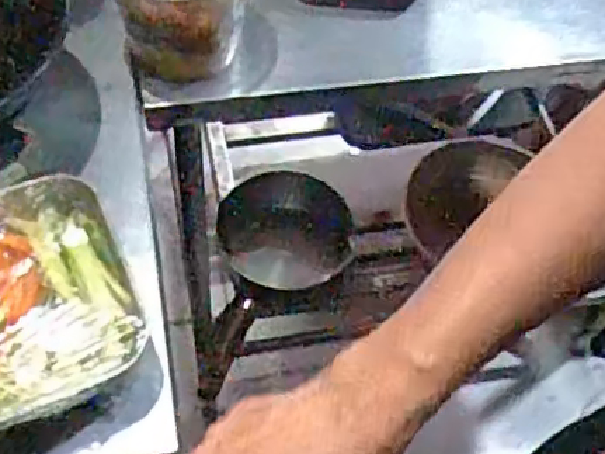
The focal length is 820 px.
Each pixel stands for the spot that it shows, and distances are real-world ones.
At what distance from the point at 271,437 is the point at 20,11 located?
0.41 meters

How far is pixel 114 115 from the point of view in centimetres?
62.6

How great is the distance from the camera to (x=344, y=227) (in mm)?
1252

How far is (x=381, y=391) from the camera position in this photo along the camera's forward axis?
0.36 meters

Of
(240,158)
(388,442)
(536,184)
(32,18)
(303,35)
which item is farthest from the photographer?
(240,158)

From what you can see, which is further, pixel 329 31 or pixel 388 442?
pixel 329 31

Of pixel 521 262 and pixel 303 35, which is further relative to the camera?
pixel 303 35

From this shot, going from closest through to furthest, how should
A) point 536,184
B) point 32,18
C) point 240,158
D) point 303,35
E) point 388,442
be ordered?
point 388,442
point 536,184
point 32,18
point 303,35
point 240,158

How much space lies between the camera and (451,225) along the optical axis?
4.264 feet

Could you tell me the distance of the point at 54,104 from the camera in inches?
23.80

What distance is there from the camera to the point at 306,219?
1231 millimetres

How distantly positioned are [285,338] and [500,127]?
48.7 centimetres

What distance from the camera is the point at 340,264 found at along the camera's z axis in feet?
3.98

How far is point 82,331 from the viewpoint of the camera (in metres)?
0.48

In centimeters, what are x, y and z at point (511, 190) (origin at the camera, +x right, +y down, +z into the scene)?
(9.8, -1.7, 39.2)

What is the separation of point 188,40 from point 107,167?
0.11 m

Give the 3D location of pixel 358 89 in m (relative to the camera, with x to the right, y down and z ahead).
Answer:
(0.046, -0.113, 0.674)

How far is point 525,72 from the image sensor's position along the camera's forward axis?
0.69 m

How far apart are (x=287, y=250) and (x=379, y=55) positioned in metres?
0.56

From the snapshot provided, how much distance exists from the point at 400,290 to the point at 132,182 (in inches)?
27.68

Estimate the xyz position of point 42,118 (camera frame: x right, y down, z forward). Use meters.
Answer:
(-0.195, -0.081, 0.599)

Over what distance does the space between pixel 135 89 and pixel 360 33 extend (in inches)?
7.65

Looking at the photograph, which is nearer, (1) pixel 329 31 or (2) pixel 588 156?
(2) pixel 588 156
